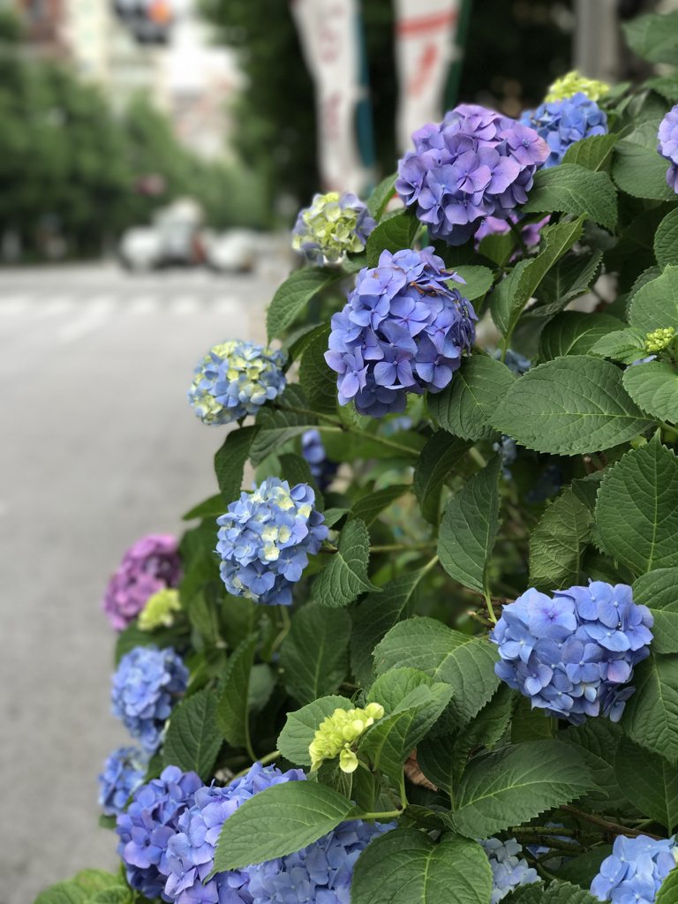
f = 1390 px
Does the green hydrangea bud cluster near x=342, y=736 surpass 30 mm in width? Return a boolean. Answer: True
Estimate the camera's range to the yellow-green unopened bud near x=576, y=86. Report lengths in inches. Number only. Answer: 60.0
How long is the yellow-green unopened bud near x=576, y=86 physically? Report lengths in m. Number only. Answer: 0.066
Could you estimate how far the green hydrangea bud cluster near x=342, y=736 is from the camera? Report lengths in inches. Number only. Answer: 43.9
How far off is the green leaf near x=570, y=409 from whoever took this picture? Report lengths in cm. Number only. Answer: 119.0
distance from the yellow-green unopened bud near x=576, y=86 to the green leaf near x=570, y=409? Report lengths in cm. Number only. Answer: 49.8
